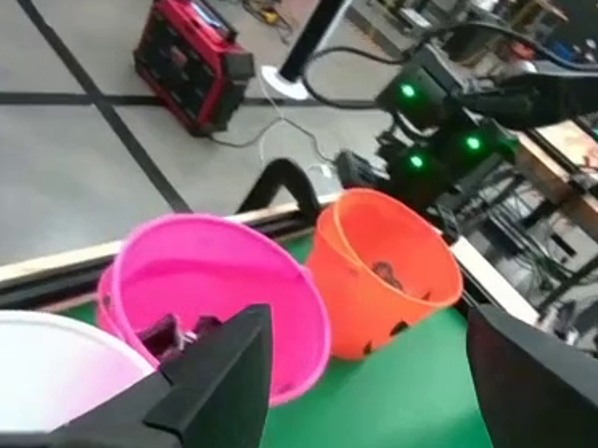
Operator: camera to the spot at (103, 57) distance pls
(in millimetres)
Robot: 2317 millimetres.
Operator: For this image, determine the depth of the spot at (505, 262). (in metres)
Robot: 2.563 metres.
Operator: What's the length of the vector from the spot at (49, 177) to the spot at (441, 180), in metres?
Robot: 1.453 metres.
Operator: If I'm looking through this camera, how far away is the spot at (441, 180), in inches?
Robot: 21.5 inches.
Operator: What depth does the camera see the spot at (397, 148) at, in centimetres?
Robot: 58.4 centimetres.
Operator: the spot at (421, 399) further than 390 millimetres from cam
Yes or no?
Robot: Yes.
